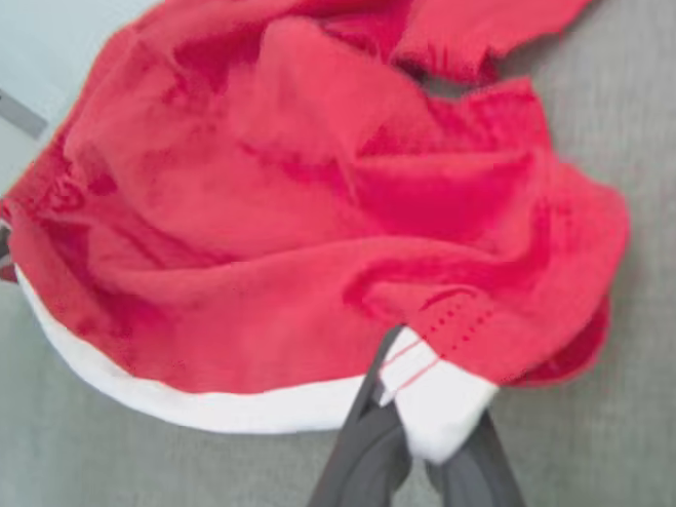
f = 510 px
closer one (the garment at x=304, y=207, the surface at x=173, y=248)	the garment at x=304, y=207
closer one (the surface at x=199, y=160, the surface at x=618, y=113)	the surface at x=618, y=113
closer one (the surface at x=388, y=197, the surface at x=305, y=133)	the surface at x=388, y=197
